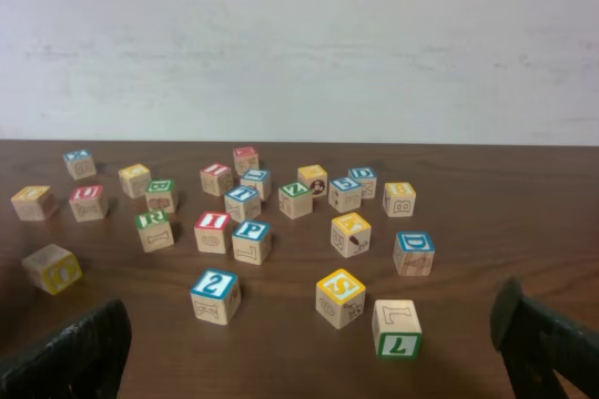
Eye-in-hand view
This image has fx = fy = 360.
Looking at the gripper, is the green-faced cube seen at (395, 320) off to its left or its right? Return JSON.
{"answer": "right"}
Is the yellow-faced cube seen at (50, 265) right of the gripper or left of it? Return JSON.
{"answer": "left"}
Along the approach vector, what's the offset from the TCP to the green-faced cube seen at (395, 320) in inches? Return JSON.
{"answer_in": 5.0}
